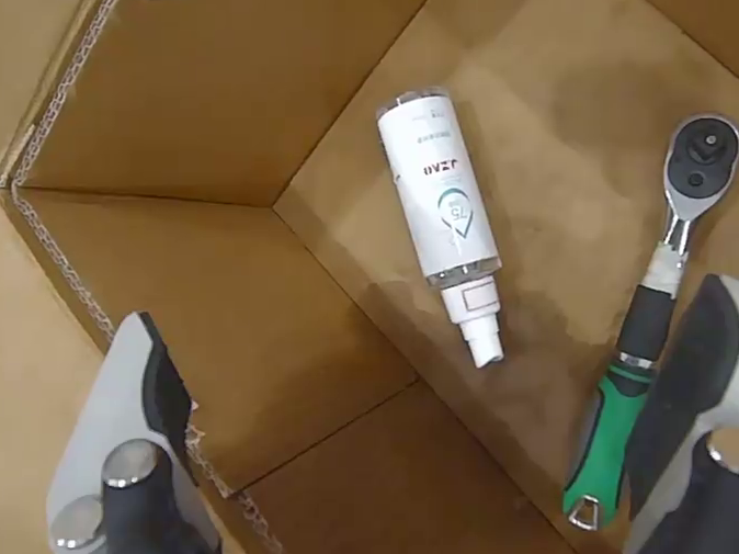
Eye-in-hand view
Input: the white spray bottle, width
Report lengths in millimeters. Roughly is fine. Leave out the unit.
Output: 37
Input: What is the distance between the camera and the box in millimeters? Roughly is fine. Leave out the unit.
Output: 208
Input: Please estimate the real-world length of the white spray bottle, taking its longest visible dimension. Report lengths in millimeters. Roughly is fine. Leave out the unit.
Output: 135
